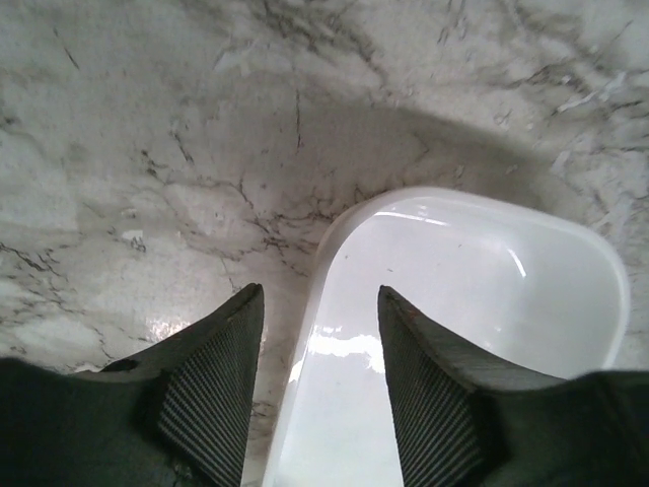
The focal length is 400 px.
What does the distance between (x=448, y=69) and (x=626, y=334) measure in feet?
0.72

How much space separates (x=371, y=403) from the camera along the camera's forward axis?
25.6 centimetres

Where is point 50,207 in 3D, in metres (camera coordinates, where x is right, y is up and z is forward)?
(-0.145, 0.020, 0.208)

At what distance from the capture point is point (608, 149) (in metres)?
0.24

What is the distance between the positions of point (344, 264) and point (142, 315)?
120 mm

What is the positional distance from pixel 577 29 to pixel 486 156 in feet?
0.28

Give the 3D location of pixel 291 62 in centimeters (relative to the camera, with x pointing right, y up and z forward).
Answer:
(-1.7, 9.7, 21.0)

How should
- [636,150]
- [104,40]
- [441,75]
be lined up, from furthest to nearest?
[636,150] → [441,75] → [104,40]

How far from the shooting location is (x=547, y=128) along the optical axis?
0.23 meters

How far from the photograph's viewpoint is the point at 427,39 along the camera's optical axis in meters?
0.22

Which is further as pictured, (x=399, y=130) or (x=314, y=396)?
(x=314, y=396)

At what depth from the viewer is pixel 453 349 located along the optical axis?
0.09m

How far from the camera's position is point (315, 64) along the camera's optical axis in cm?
21.2

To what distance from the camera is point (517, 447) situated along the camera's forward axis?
0.05 metres

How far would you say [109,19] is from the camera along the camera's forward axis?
0.19m

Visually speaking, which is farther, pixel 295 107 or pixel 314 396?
pixel 314 396

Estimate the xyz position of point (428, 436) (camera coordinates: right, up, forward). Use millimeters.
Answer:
(20, -38, 77)

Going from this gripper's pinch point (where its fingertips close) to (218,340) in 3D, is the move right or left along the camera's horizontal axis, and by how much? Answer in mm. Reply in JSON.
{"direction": "left", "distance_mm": 18}

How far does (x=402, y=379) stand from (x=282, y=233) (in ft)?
0.46

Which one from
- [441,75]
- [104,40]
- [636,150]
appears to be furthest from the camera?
[636,150]

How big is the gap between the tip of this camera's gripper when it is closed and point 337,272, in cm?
8.4

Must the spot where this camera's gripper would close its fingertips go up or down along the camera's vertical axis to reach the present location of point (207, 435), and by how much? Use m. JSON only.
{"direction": "down", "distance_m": 0.021}

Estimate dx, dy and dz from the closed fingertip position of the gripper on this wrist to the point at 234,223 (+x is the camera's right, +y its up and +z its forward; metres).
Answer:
(-0.044, 0.030, 0.074)

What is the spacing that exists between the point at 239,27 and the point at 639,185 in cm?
25.8

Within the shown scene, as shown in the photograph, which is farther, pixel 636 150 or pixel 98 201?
pixel 636 150

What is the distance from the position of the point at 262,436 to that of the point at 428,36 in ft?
0.85

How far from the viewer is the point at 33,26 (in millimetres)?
189
